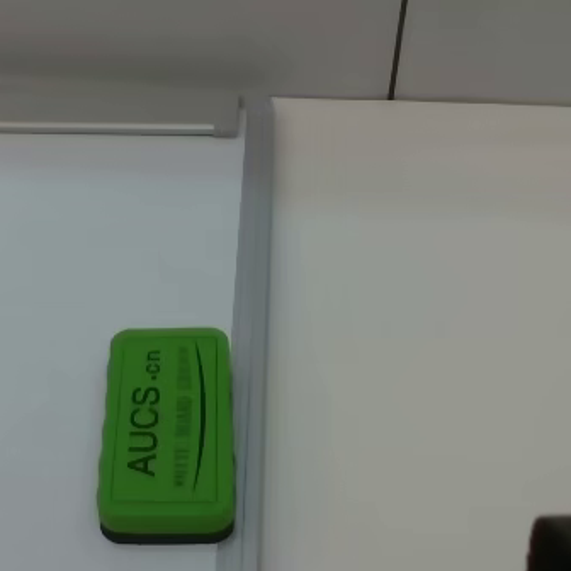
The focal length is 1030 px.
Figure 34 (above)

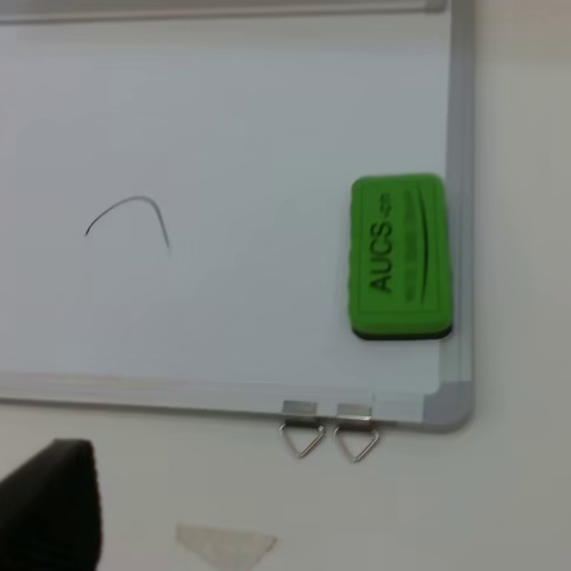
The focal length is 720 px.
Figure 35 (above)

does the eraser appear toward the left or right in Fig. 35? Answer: Right
